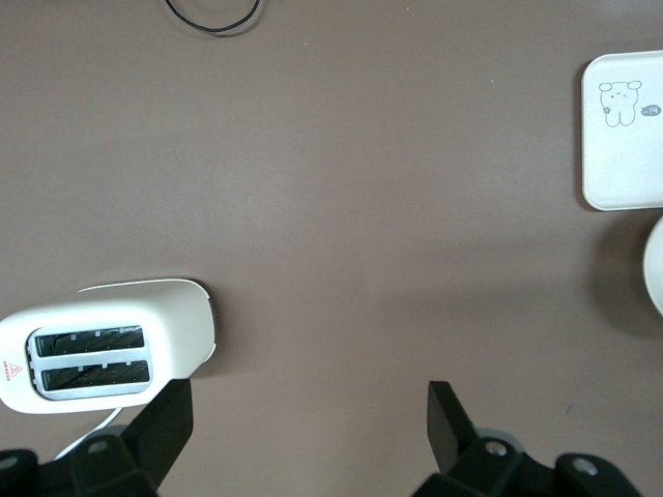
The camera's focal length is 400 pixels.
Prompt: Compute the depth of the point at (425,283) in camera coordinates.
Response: 609 millimeters

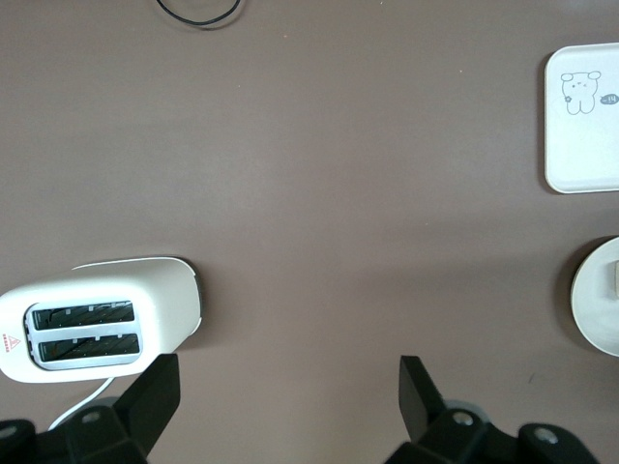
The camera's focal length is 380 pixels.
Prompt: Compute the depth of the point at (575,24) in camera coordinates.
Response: 567 millimeters

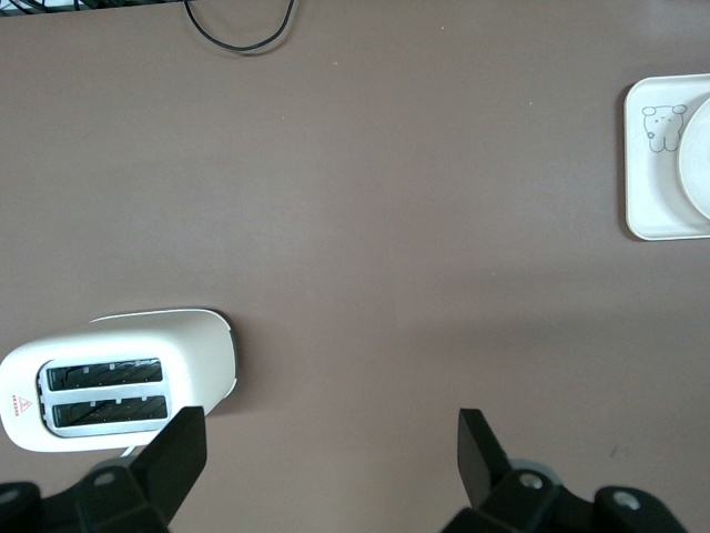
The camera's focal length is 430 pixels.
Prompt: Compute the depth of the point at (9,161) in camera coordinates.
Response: 613 millimeters

